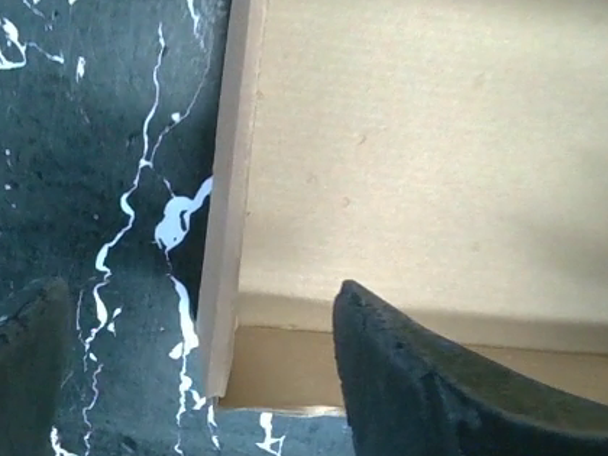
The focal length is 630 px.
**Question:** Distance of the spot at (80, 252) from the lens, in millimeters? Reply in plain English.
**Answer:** 220 millimetres or so.

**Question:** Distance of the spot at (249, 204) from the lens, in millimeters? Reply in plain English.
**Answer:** 227 millimetres or so.

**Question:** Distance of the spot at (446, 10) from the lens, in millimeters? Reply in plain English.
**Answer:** 227 millimetres or so.

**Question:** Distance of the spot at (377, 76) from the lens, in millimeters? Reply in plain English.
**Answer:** 226 millimetres or so.

